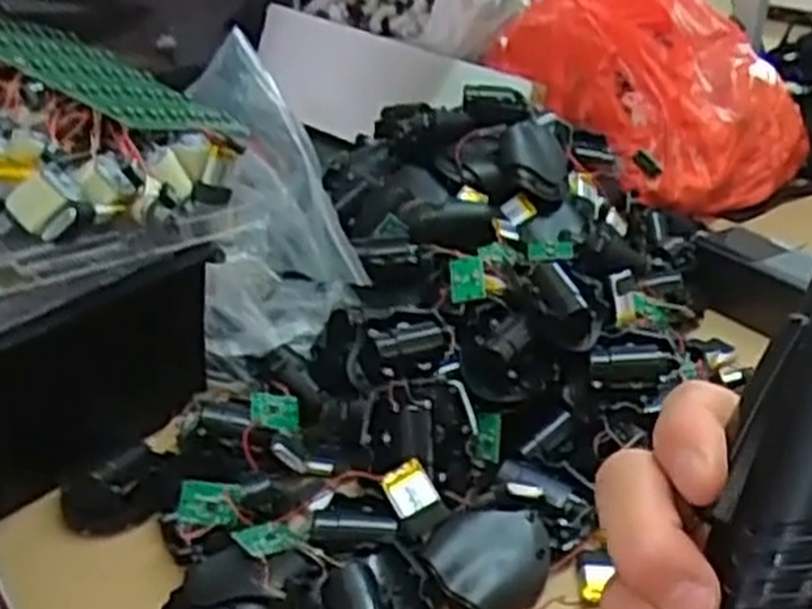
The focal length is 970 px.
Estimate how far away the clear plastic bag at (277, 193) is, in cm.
58.9
